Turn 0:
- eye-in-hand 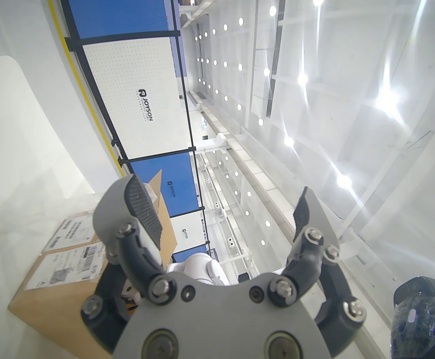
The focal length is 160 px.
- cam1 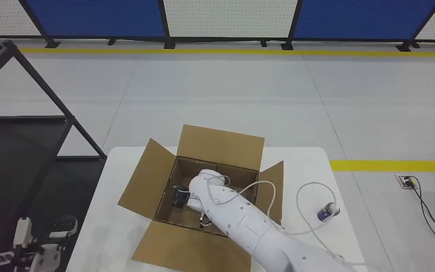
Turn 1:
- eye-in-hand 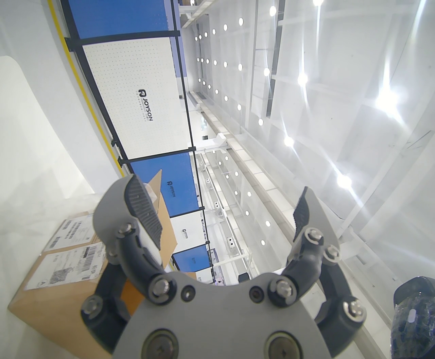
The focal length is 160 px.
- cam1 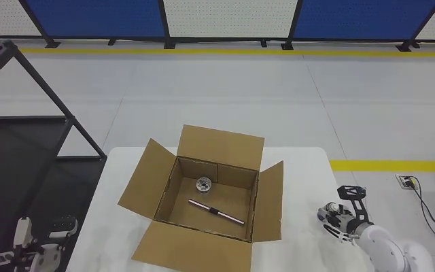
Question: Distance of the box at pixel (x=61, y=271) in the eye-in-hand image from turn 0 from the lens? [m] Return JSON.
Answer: {"result_m": 0.25}

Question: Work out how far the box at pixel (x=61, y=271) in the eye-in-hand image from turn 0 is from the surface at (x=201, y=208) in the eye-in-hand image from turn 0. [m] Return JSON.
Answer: {"result_m": 3.40}

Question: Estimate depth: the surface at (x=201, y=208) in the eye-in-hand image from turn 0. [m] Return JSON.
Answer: {"result_m": 3.61}

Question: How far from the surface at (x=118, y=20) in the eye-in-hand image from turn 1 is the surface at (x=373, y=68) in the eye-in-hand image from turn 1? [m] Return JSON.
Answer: {"result_m": 4.64}

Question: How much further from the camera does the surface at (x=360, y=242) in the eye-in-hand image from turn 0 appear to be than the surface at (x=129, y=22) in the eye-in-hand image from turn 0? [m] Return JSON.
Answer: {"result_m": 2.43}

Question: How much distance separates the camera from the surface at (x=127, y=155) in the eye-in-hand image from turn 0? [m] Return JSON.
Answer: {"result_m": 2.44}

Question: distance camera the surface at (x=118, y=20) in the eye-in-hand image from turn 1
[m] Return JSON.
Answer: {"result_m": 1.50}

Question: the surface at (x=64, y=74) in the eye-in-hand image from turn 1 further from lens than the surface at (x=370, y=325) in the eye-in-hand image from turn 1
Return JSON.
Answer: {"result": false}

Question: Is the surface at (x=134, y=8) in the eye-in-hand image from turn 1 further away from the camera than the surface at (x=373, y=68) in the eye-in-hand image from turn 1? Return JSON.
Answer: {"result": false}

